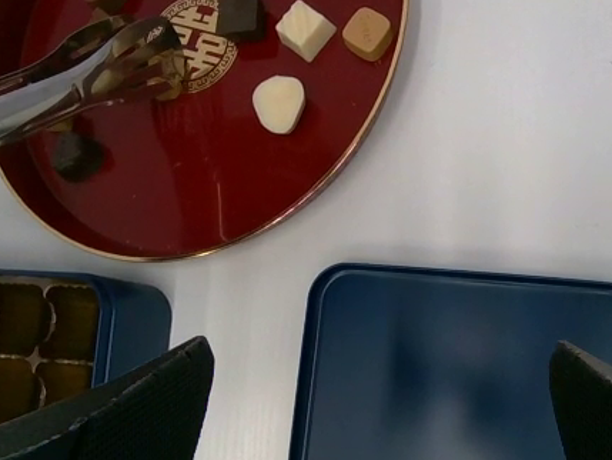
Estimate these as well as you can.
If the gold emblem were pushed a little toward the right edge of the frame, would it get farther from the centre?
no

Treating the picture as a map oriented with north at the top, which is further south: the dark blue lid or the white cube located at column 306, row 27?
the dark blue lid

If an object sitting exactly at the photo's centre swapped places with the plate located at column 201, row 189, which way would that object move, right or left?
left

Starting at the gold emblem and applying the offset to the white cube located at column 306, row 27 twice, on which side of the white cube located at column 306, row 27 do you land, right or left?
right

